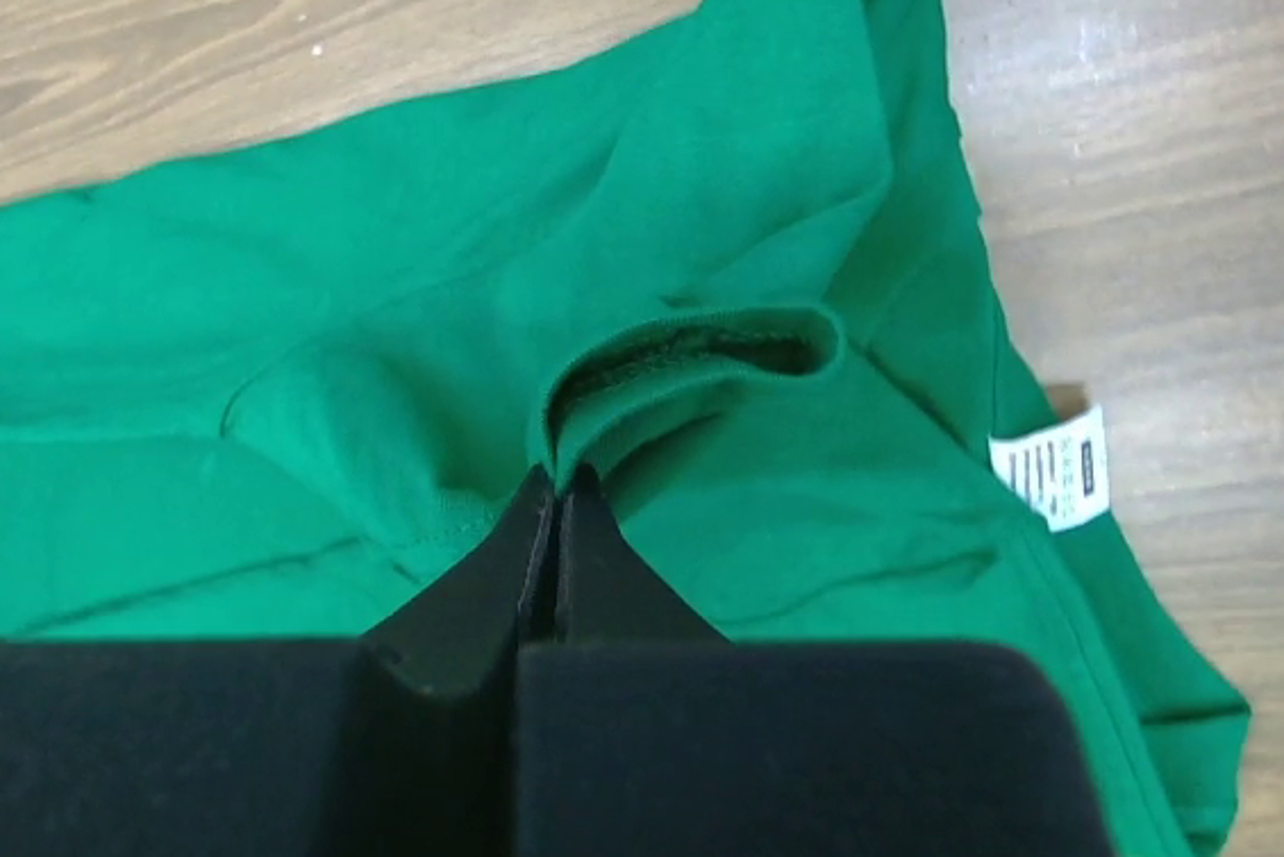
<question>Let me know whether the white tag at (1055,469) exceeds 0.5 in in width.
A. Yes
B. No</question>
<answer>A</answer>
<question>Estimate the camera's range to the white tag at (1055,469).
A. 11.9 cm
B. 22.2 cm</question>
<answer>B</answer>
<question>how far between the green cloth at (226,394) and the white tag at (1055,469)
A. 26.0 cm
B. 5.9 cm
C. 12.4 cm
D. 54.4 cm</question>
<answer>A</answer>
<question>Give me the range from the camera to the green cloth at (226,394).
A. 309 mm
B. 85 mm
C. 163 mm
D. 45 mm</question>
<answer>A</answer>
